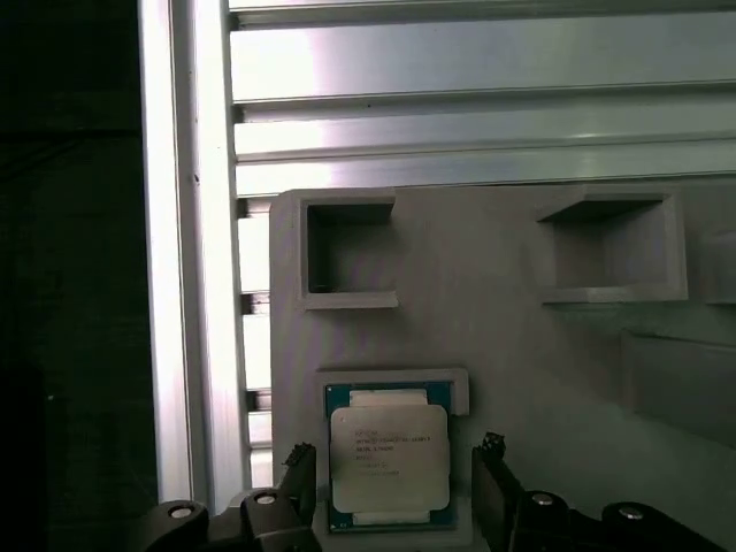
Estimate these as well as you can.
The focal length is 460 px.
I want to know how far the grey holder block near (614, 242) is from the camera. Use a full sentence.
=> The distance from the camera to the grey holder block near (614, 242) is 6.9 inches.
